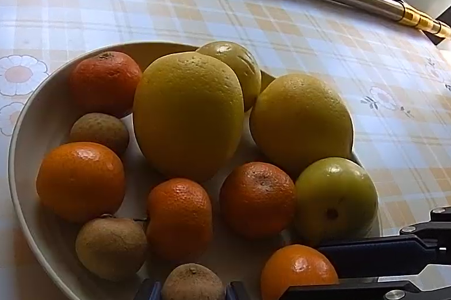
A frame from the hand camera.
Prompt: What 3D move in camera directions (left/right, up/down, forward/back) takes the brown kiwi at [110, 247] to the position of the pale round plate at [43, 125]?
a. left 4.0 centimeters / up 5.3 centimeters / forward 3.5 centimeters b. right 4.0 centimeters / up 5.3 centimeters / forward 3.5 centimeters c. left 4.0 centimeters / down 5.3 centimeters / forward 3.5 centimeters d. right 4.0 centimeters / down 5.3 centimeters / forward 3.5 centimeters
Response: a. left 4.0 centimeters / up 5.3 centimeters / forward 3.5 centimeters

Prompt: is the small brown fruit at [193, 291] left or right of the brown kiwi in this picture?
a. right b. left
Response: a. right

Prompt: Is the brown kiwi wider than what fits between fingers that open to 4 centimeters?
a. No b. Yes
Response: a. No

Prompt: With the small brown fruit at [193, 291] as the reference, is the pale round plate at [43, 125] down or up on screen?
a. up b. down
Response: a. up

